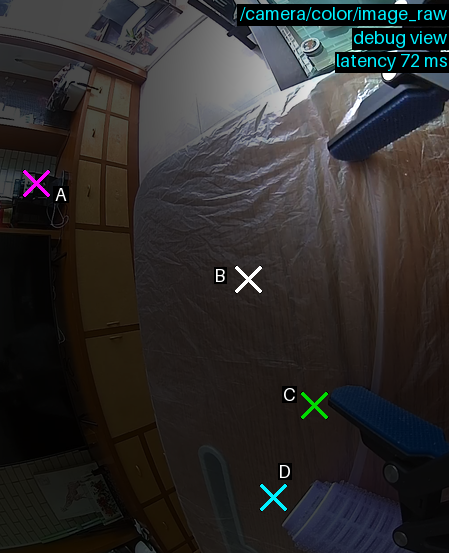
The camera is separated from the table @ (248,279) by 14 centimetres.
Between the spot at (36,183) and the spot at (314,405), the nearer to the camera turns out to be the spot at (314,405).
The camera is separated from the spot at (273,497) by 13 centimetres.
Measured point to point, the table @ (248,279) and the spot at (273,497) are 14 centimetres apart.
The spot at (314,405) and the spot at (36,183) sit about 178 centimetres from each other.
